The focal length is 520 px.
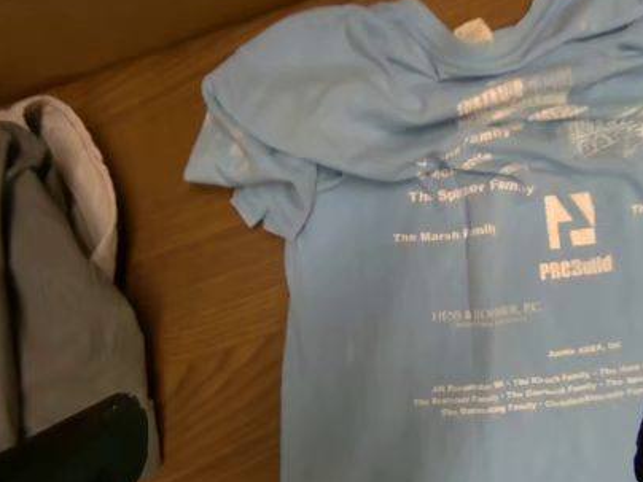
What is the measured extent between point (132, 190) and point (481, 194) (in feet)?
0.921

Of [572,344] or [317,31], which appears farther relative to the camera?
[317,31]

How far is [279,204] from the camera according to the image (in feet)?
1.347

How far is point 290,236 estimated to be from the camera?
41.2cm

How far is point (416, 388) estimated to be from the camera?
382 millimetres

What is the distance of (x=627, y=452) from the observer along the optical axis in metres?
0.348

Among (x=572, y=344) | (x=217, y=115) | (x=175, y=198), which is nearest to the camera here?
(x=572, y=344)

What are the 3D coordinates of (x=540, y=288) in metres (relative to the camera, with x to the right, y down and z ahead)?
(0.166, 0.036, 0.374)

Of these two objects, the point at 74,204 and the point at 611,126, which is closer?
the point at 611,126

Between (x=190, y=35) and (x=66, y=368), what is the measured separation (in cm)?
27.5

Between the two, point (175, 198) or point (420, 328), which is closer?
point (420, 328)

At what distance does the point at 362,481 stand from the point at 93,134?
0.352 meters

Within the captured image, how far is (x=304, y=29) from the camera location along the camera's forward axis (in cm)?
41.7

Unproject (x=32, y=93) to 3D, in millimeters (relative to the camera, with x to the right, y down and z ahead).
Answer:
(-238, -124, 467)

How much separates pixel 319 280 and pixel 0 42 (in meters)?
0.283

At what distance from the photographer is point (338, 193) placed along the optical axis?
41.3cm

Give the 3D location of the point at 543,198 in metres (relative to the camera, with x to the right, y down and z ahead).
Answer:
(0.172, -0.034, 0.383)

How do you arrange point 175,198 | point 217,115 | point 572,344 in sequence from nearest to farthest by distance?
point 572,344 < point 217,115 < point 175,198

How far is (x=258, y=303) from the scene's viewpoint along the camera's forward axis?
1.353 feet

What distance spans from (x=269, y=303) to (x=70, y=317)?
13.2 cm

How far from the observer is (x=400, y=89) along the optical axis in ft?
1.277

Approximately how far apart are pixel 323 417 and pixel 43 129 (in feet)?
1.010

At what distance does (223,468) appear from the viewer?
1.313 feet
